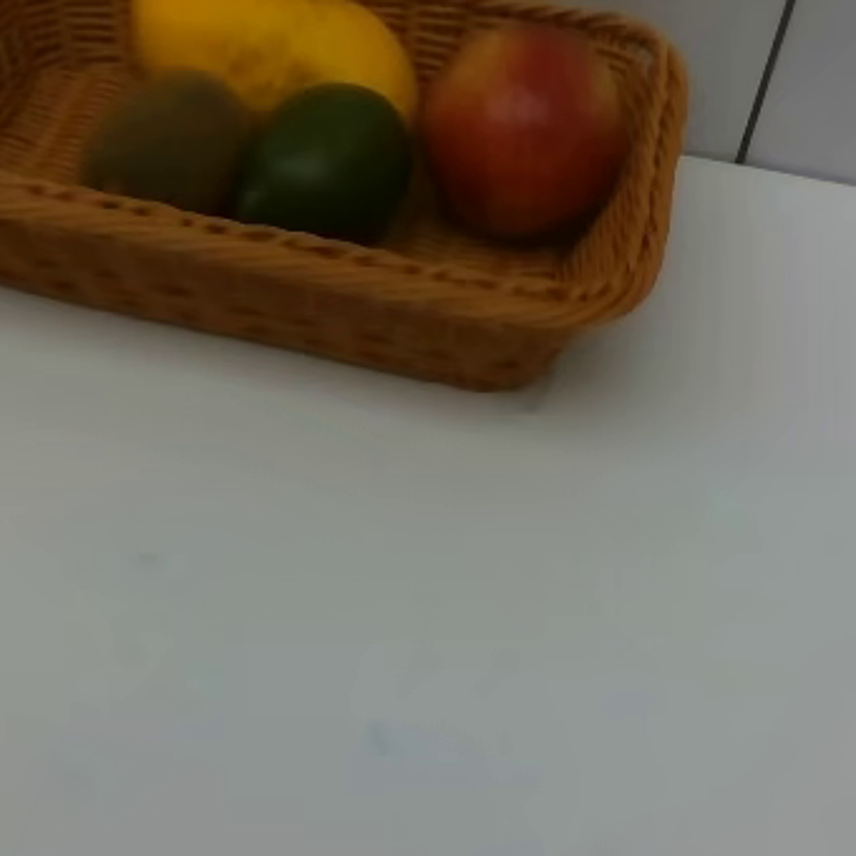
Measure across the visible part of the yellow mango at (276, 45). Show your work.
Actual span ≈ 11.4 cm
Edge pixels: (134, 18), (411, 71)
Span in the image = √((411 − 134)² + (71 − 18)²) = 282 px
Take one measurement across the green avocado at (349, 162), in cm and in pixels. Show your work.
Actual span ≈ 6.0 cm
Edge pixels: (252, 144), (410, 174)
Span in the image = √((410 − 252)² + (174 − 144)²) = 161 px
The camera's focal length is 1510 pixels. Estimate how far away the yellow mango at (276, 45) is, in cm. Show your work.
Depth = focal length × actual span / span in the image = 1510 × 11.4 / 282 = 61.0 cm
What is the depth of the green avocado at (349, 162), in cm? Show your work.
Depth = focal length × actual span / span in the image = 1510 × 6.0 / 161 = 56.3 cm
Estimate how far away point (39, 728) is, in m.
0.444
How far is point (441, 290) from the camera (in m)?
0.498
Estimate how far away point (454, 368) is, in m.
0.550
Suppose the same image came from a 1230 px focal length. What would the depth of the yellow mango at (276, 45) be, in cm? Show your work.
Depth = focal length × actual span / span in the image = 1230 × 11.4 / 282 = 49.7 cm
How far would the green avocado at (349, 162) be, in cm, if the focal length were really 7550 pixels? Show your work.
Depth = focal length × actual span / span in the image = 7550 × 6.0 / 161 = 281.4 cm
